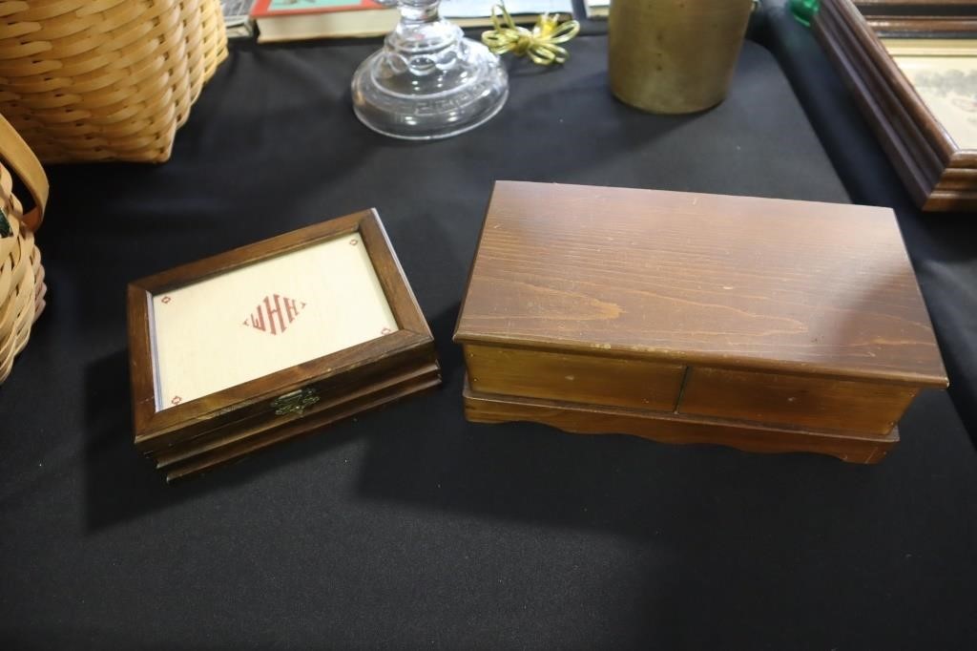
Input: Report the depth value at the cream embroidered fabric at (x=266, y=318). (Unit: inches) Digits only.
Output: 27.1
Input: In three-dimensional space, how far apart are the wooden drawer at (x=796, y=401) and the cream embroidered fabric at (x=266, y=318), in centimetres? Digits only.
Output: 36.7
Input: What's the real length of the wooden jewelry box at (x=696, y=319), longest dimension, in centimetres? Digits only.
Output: 31.4
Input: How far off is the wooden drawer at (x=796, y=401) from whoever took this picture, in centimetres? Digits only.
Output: 63.3
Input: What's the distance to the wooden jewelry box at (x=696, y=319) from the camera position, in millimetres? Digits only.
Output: 621
